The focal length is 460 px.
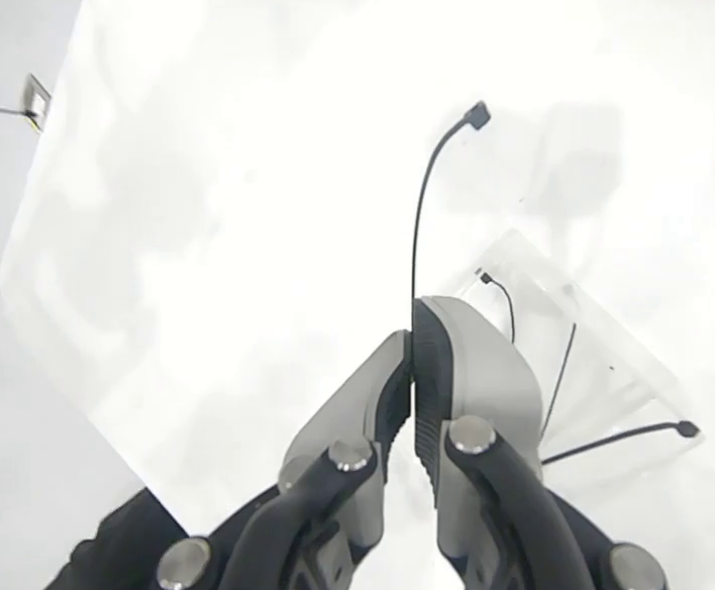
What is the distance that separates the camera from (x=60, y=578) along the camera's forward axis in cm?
76.4

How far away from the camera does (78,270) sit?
0.316m

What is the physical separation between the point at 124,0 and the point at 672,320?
29.7cm

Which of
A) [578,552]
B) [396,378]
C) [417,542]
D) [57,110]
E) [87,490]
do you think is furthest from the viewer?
[87,490]

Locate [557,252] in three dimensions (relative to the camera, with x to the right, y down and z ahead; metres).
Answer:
(0.082, -0.017, 0.176)

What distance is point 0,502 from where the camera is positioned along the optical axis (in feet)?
6.271

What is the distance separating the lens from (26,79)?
1319 mm

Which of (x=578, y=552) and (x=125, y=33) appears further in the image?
(x=125, y=33)

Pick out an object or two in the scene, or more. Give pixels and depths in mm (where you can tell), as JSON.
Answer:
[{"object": "zip tie", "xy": [419, 201]}, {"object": "bag", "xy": [603, 362], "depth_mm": 174}]

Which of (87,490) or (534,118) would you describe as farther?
(87,490)

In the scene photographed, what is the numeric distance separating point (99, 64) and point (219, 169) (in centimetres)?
9.1

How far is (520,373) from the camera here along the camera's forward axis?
3.82 inches

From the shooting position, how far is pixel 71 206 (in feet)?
1.004

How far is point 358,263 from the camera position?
22.1cm

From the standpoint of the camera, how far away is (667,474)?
17.0cm

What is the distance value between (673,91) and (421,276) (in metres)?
0.116

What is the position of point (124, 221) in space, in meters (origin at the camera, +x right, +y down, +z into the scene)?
(-0.135, -0.041, 0.288)

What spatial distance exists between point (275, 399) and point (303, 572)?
0.200 meters
